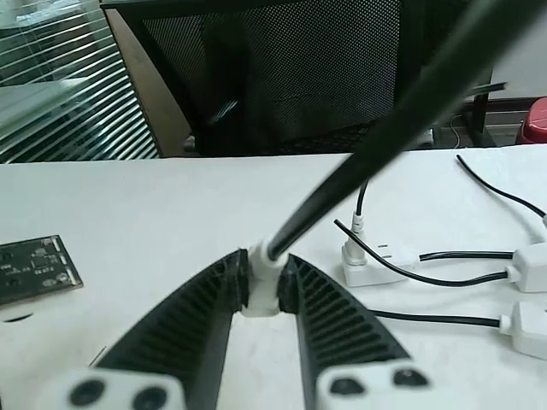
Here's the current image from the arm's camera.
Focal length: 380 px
Question: Camera-to-white plug at [261, 291] range? Report lengths in inches. Reply in plain English.
Answer: Along the camera's viewing axis, the white plug at [261, 291] is 5.1 in out.

Question: What's the z-distance of the point at [314, 126] from the camera? Report lengths in inches. Reply in plain English.
Answer: The point at [314, 126] lies at roughly 27.1 in from the camera.

Question: which one is more distant the point at [526, 235] or the point at [145, 246]
Reply in plain English.
Answer: Out of the point at [526, 235] and the point at [145, 246], the one further from the camera is the point at [145, 246].

